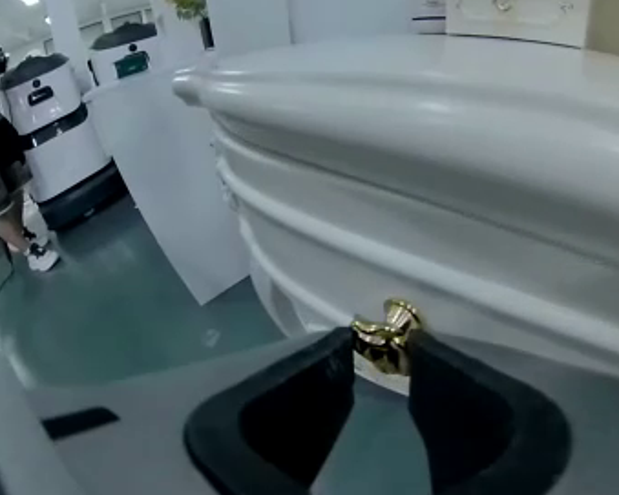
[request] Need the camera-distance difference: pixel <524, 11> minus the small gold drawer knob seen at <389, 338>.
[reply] The gap is 4.8 centimetres.
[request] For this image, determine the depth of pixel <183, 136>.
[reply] 72.3 centimetres, roughly.
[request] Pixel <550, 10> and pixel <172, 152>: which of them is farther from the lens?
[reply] I think pixel <172, 152>.
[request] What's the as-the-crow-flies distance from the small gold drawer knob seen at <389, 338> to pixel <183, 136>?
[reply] Somewhere around 80.0 centimetres.
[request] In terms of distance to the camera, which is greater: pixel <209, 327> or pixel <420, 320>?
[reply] Pixel <209, 327> is further.
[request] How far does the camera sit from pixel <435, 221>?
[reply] 8.7 centimetres from the camera.
